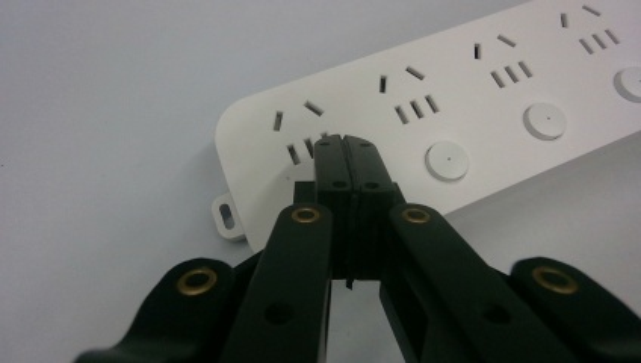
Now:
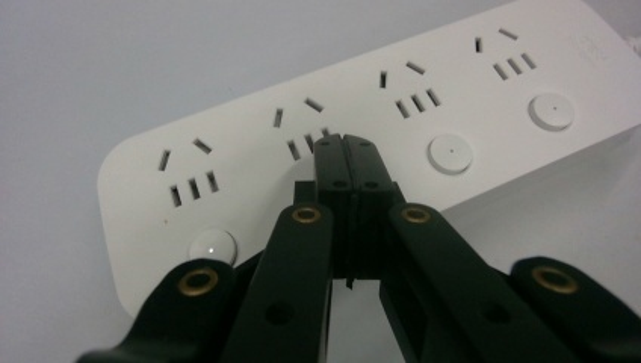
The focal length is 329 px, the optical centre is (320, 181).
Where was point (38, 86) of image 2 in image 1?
[113, 50]
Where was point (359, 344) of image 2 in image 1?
hidden
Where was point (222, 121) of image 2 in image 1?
[330, 86]
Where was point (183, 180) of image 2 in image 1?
[299, 140]
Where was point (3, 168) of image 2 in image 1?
[90, 130]
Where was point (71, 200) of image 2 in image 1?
[162, 162]
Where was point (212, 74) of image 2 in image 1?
[288, 43]
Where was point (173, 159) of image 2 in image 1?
[286, 120]
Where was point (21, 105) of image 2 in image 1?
[99, 68]
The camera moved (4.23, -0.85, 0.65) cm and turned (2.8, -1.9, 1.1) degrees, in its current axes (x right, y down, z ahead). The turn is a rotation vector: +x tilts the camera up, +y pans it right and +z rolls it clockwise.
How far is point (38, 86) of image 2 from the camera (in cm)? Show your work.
In image 1: (113, 50)
Lens distortion: small
With the camera's turn undone = (113, 50) rotated by (-2.8, 1.9, -1.1) degrees = (129, 74)
Parallax in x = 129 - 38 = 91 px
Pixels from centre = 129 - 320 = -191 px
Depth = (focal length * move right - pixels from centre * move ahead) / parallax = (329 * 4.23 - (-191) * 0.65) / 91 = (1391.67 - (-124.15)) / 91 = 1515.82 / 91 = 16.7 cm
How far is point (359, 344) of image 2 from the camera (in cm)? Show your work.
In image 1: hidden, so can't triangulate
Estimated depth: about 11.8 cm
